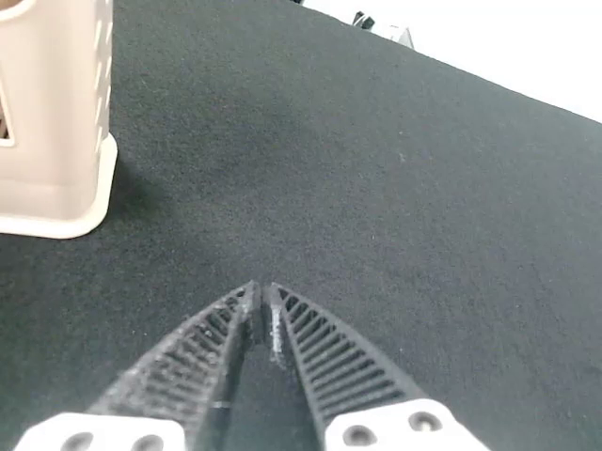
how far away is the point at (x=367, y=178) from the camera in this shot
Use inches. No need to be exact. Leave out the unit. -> 10
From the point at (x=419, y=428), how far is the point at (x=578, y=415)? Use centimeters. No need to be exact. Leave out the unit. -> 20
